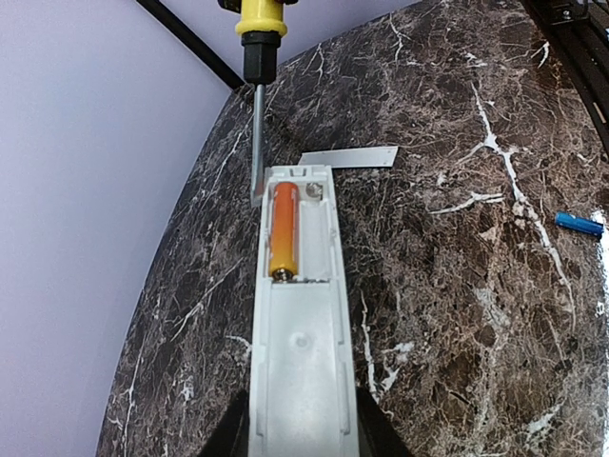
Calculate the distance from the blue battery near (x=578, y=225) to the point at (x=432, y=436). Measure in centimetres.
19 centimetres
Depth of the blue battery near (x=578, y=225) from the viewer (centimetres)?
18 centimetres
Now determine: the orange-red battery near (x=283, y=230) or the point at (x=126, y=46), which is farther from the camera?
The point at (x=126, y=46)
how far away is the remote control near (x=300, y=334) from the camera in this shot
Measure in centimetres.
9 centimetres
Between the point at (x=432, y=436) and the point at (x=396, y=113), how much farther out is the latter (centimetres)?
19 centimetres
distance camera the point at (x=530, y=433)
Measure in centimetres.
15 centimetres
